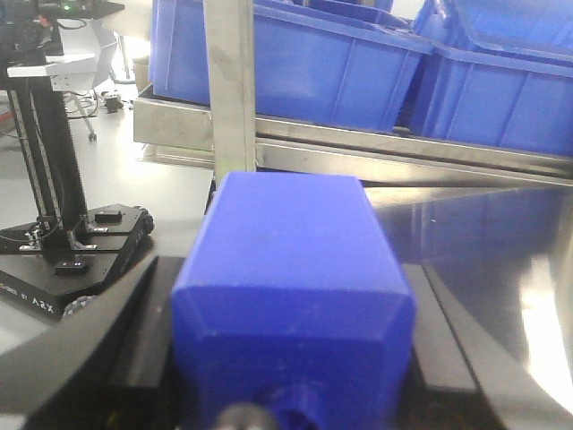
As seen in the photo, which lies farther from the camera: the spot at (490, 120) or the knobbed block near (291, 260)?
spot at (490, 120)
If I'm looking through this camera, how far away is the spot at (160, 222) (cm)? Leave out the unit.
200.3
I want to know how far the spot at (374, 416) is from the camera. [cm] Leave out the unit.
7.7
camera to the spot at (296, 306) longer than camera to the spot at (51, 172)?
no
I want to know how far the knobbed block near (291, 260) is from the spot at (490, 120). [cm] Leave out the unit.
76.9
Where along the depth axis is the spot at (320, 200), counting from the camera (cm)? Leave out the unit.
11.7
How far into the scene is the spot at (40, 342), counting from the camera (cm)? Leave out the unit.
7.4
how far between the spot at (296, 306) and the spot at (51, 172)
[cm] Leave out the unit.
152.8
